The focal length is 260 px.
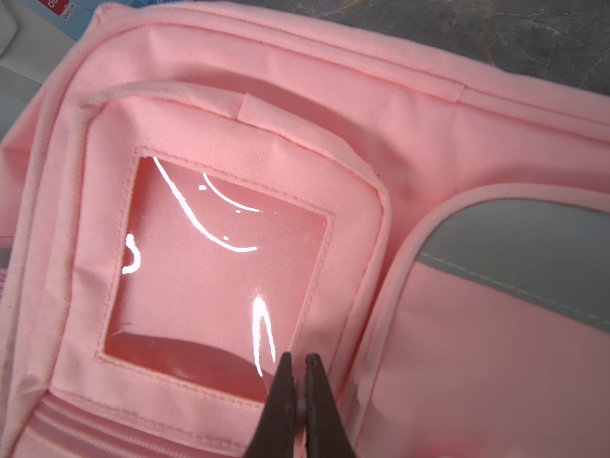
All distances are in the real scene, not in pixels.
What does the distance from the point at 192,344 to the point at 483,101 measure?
0.15 m

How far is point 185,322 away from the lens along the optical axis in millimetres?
108

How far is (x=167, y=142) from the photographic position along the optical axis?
99 millimetres

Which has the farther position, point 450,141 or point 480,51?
point 480,51

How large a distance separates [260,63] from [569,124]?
122 millimetres

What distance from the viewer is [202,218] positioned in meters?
0.10

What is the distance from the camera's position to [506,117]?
10.3 cm

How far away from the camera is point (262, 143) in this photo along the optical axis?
0.10 meters

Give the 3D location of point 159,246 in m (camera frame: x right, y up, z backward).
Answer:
(-0.060, -0.007, -0.105)

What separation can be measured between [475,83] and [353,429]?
0.14 meters

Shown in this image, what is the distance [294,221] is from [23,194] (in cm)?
11.7

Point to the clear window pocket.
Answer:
(220,269)

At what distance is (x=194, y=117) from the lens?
0.317ft

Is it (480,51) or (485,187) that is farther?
(480,51)

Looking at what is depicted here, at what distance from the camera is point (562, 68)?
193mm

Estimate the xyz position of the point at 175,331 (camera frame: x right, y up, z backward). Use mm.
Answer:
(-55, -40, -108)

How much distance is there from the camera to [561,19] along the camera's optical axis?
19.4 centimetres
